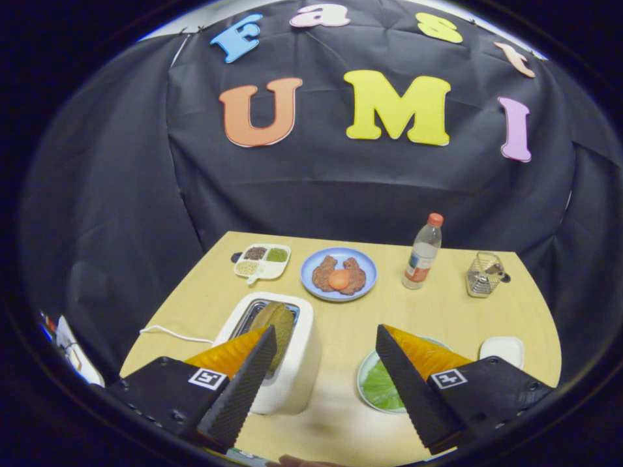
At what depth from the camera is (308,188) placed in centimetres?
74.1

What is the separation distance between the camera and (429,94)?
0.44 meters

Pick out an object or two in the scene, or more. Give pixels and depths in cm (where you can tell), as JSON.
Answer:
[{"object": "white toaster", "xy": [300, 371], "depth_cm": 20.6}, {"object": "blue plate", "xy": [313, 261], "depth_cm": 59.3}, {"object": "wooden table", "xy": [460, 312], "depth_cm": 38.9}, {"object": "orange-capped bottle", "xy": [423, 255], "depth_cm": 42.1}, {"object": "clear mug", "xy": [484, 274]}, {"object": "small white dish", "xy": [502, 349]}]

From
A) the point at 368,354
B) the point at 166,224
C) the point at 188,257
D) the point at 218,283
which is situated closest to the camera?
the point at 368,354

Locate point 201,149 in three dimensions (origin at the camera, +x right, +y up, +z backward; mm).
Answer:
(-443, 382, -682)

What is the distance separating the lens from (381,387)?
0.26 m

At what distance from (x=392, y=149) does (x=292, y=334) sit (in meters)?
0.66

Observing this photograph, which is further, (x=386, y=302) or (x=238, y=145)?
(x=238, y=145)

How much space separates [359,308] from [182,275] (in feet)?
2.70

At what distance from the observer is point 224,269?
0.60 m

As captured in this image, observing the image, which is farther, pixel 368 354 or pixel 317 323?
pixel 317 323

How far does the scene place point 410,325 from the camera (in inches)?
15.48

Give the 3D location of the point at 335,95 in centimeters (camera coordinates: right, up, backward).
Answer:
(6.5, 51.5, -53.4)

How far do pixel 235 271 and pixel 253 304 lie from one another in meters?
0.30

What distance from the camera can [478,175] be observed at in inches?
21.39

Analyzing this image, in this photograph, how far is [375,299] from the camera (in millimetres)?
482

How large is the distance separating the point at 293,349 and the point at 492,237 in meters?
0.93

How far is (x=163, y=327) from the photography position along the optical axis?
1.298 feet
